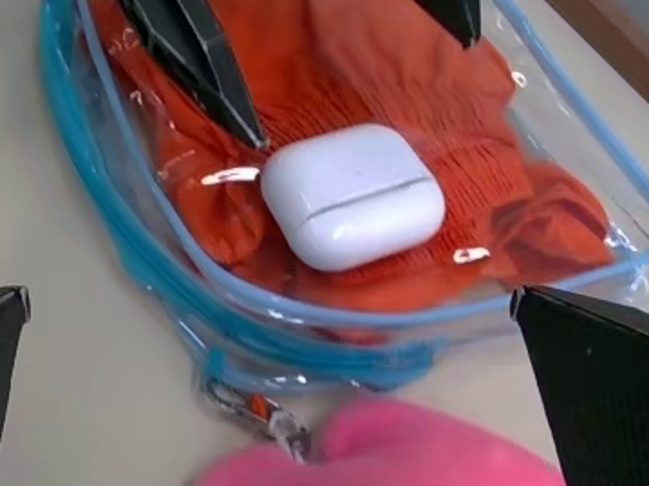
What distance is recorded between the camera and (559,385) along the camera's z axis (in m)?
0.096

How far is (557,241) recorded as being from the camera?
0.872 feet

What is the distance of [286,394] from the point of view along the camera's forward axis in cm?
21.4

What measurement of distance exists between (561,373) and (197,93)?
0.127 meters

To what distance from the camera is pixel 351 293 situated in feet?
0.722

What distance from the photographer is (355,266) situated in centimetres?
21.9

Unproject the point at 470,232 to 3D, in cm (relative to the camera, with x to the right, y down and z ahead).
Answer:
(4.7, -0.4, 24.5)

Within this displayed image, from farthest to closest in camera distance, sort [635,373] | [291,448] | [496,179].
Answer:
1. [496,179]
2. [291,448]
3. [635,373]

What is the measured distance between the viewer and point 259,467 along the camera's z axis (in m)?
0.178

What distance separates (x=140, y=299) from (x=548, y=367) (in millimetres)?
158

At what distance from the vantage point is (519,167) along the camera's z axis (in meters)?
0.269

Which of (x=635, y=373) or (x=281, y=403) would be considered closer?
(x=635, y=373)

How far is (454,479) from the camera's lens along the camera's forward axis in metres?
0.159

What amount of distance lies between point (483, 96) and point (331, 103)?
0.066 meters

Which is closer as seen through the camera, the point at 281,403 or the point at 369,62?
the point at 281,403

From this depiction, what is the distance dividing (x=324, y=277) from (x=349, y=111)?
7.3 cm

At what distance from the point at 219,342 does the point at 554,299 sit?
13.7cm

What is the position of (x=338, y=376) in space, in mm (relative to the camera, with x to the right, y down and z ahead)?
(4, 39, 214)

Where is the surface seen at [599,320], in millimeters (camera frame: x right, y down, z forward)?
(31, 9, 88)

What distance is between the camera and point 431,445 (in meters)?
0.173

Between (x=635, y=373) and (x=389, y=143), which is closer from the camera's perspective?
(x=635, y=373)

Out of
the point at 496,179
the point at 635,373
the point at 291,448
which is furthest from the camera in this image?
the point at 496,179

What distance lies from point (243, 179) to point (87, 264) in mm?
60
